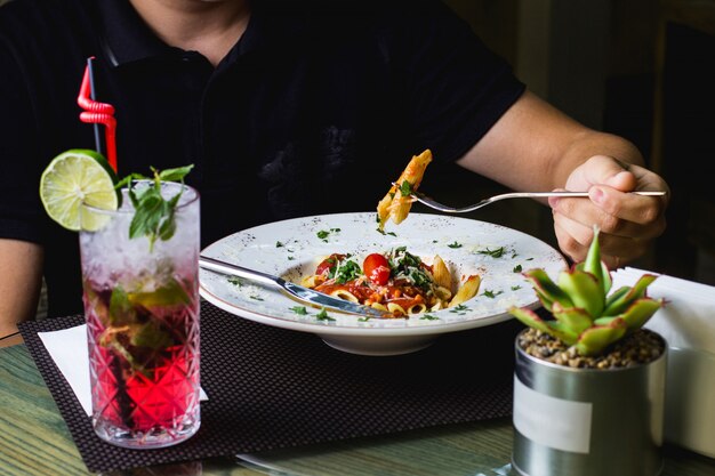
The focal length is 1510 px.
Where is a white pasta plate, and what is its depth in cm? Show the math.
Pixel: (364, 240)
Edges: (200, 277), (563, 267)
Span in pixels = sqrt((563 - 200)^2 + (277 - 267)^2) = 363 px
True span ≈ 28.4 cm
Distance from the camera = focal length * true span / span in pixels = 1510 * 28.4 / 363 = 118.1 cm
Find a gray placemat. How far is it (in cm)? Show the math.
Pixel: (305, 388)
Edges: (58, 402), (511, 378)
Span in pixels = sqrt((511 - 58)^2 + (402 - 378)^2) = 454 px
True span ≈ 30.9 cm
Distance from the camera = focal length * true span / span in pixels = 1510 * 30.9 / 454 = 102.8 cm
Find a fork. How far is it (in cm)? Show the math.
Pixel: (507, 195)
Edges: (416, 200), (663, 191)
Span in pixels = sqrt((663 - 416)^2 + (200 - 191)^2) = 247 px
True span ≈ 20.1 cm
Distance from the camera = focal length * true span / span in pixels = 1510 * 20.1 / 247 = 122.9 cm
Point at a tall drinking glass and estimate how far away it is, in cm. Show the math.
Pixel: (142, 323)
Edges: (139, 182), (146, 446)
Span in pixels = sqrt((146 - 139)^2 + (446 - 182)^2) = 264 px
True span ≈ 16.4 cm
Distance from the camera = focal length * true span / span in pixels = 1510 * 16.4 / 264 = 93.8 cm
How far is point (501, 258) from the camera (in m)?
1.17
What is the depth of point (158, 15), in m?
1.42
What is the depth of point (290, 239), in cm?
122.9
